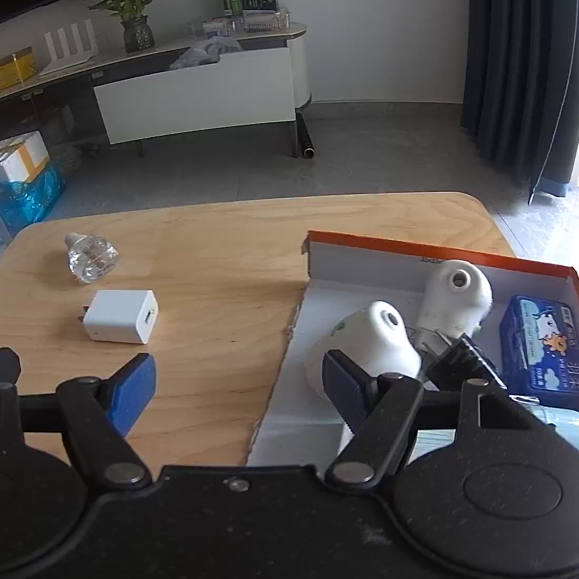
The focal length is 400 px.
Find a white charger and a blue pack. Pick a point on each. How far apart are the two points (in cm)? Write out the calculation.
White charger: pixel (118, 315), depth ≈ 28.7 cm
Blue pack: pixel (541, 351), depth ≈ 19.3 cm
Gap across the image ≈ 28.6 cm
Depth gap = 28.7 - 19.3 = 9.4 cm
Distance = √(gap across the image² + depth gap²) = √(28.6² + 9.4²) = 30.1 cm
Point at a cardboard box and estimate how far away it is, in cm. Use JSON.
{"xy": [15, 68], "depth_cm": 120.1}
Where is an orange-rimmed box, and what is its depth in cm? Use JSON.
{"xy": [354, 272], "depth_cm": 29.6}
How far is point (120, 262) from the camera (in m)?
0.378
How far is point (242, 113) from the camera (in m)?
1.085
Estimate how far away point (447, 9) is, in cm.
110.0
